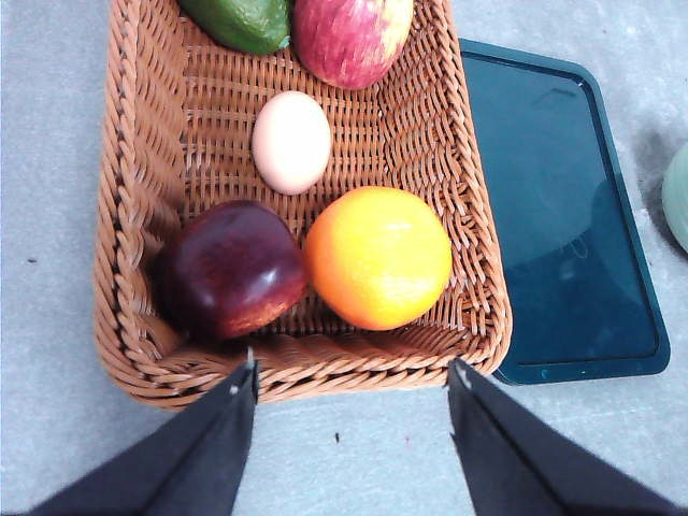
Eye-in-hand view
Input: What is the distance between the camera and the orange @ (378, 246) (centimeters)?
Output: I'd say 23.8 cm.
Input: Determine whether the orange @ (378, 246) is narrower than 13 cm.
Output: yes
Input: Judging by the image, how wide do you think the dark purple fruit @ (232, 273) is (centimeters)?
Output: Probably around 6.5 cm.
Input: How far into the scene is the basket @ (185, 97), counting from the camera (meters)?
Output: Its depth is about 0.292 m.
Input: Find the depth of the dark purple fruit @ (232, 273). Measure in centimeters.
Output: Depth: 20.8 cm.
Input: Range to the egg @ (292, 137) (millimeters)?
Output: I'd estimate 266 mm.
